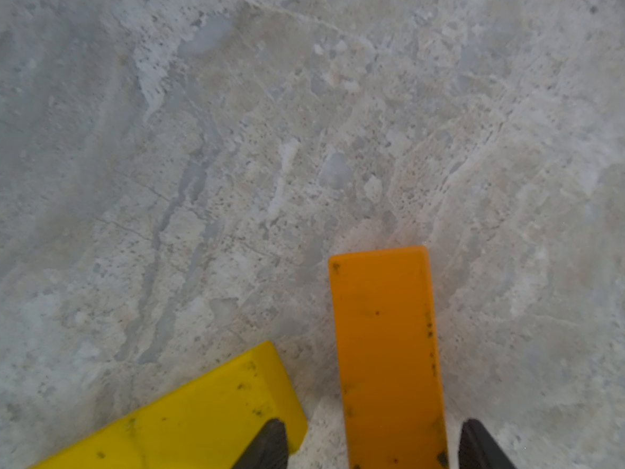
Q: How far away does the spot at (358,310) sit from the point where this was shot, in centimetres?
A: around 9.8 centimetres
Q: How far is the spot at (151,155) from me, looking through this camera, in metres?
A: around 0.130 metres
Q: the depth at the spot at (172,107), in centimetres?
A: around 12.8 centimetres
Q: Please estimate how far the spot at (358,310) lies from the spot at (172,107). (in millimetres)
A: around 88 millimetres
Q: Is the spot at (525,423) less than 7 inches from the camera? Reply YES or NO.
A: YES
